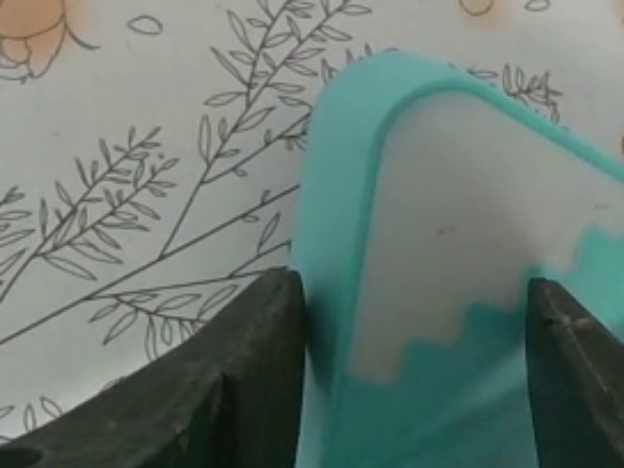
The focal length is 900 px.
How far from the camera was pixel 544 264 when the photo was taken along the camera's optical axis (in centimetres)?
14.8

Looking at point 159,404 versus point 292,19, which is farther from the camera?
point 292,19

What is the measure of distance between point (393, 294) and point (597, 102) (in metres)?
0.09

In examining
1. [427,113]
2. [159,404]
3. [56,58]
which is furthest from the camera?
[56,58]

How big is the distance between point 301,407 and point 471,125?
0.05 m

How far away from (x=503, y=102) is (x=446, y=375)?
0.05 meters

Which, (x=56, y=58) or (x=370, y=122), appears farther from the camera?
(x=56, y=58)

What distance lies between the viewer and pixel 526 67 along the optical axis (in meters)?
0.19

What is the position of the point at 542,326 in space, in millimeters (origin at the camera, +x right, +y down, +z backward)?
(31, 12, -118)

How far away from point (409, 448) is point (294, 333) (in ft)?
0.12

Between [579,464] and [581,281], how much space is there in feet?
0.23

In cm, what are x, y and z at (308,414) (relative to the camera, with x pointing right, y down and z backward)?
(0.0, 2.9, -14.7)

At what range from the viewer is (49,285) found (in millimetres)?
175

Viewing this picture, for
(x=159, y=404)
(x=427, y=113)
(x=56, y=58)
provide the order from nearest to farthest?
(x=159, y=404) → (x=427, y=113) → (x=56, y=58)

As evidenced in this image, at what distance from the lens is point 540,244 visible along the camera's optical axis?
0.479 ft

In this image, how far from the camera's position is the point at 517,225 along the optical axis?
144mm

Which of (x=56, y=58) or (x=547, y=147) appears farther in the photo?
(x=56, y=58)

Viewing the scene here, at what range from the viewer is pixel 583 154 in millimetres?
144

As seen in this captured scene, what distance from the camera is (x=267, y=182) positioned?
18.3cm

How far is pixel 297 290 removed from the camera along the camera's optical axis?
13.9 cm

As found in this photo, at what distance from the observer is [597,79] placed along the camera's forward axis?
19.8 centimetres

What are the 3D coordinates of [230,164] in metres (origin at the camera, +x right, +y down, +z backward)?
(-0.016, -0.014, -0.181)
